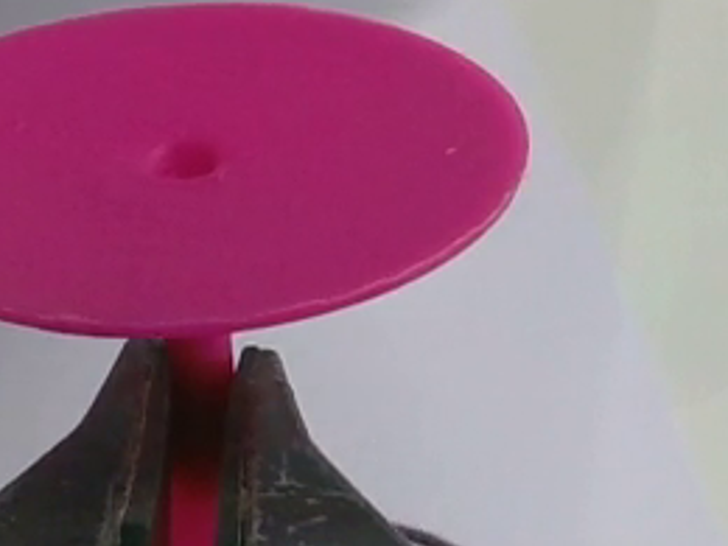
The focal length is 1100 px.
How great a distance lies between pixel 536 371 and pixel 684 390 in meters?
0.16

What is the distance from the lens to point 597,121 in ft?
3.44

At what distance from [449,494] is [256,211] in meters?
0.84

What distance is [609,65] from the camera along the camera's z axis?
1060 mm

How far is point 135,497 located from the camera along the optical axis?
8.2 centimetres

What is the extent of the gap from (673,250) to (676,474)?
0.21 metres

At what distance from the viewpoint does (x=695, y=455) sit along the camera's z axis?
3.313 ft

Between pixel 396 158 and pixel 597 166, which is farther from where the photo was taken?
pixel 597 166

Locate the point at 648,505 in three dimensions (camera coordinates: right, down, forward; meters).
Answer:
(0.235, 0.193, 0.945)

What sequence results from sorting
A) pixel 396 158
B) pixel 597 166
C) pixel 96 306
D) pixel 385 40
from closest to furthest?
pixel 96 306
pixel 396 158
pixel 385 40
pixel 597 166

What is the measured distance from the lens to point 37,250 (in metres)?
0.09

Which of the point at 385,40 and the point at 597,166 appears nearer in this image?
the point at 385,40

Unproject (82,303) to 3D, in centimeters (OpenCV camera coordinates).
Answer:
(-2.3, 0.3, 9.0)

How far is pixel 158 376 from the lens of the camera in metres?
0.11

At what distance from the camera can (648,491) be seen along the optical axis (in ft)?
3.10

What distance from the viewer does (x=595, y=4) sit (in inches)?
42.11

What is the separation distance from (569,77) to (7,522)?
1019mm

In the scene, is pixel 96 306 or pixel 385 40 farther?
pixel 385 40

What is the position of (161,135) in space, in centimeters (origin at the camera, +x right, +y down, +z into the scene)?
(-2.1, -1.4, 11.2)

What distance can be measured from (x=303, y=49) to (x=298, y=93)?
0.01 metres

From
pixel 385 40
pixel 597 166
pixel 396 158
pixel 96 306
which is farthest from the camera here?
pixel 597 166

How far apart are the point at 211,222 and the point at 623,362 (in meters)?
0.90

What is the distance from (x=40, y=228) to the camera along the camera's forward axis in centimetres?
9.7
